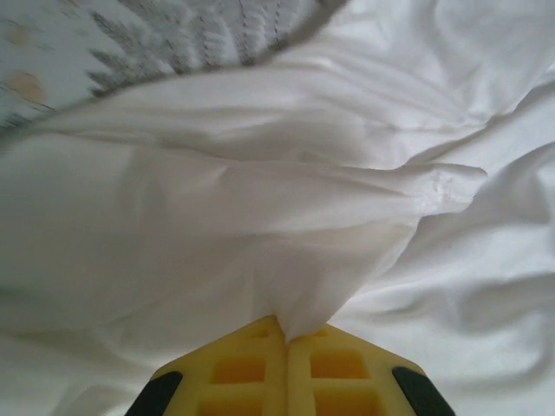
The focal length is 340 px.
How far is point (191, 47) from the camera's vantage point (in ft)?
0.577

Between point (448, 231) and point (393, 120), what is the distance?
0.206ft

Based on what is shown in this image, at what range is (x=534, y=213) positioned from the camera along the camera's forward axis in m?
0.173

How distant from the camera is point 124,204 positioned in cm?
15.2

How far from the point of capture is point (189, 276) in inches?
5.66

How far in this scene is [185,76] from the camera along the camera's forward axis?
170 millimetres

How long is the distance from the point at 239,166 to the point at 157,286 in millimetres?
63

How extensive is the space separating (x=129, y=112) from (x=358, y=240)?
0.122 m

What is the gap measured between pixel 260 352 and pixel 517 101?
19.0 cm

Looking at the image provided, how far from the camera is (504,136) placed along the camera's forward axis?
0.176 metres

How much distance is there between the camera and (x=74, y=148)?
152mm

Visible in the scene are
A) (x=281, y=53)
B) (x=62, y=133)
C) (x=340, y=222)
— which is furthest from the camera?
(x=281, y=53)

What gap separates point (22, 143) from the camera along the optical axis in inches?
5.88

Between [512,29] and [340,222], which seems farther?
[512,29]

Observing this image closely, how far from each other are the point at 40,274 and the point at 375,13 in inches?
8.08

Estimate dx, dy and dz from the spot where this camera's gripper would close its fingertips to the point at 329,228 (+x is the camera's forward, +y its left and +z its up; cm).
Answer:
(4.2, -1.8, 2.6)

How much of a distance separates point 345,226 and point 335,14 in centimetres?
12.0

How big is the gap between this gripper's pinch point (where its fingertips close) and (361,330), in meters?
0.064

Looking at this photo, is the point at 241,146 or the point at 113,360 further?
the point at 241,146

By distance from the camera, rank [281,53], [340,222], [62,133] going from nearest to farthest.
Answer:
1. [340,222]
2. [62,133]
3. [281,53]

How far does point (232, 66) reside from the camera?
7.01 inches

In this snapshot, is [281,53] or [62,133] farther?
[281,53]

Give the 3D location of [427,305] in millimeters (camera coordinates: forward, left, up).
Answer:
(153, -67, -44)

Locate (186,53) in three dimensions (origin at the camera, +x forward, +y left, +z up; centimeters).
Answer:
(17.5, 4.9, 8.1)

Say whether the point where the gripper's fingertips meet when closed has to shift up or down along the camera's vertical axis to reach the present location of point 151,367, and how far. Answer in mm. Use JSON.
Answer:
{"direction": "down", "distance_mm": 29}

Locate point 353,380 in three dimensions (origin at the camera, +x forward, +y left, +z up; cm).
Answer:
(6.0, -1.3, -3.1)

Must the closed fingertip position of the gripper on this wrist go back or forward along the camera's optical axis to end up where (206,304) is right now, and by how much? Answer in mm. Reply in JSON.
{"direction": "forward", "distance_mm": 44}
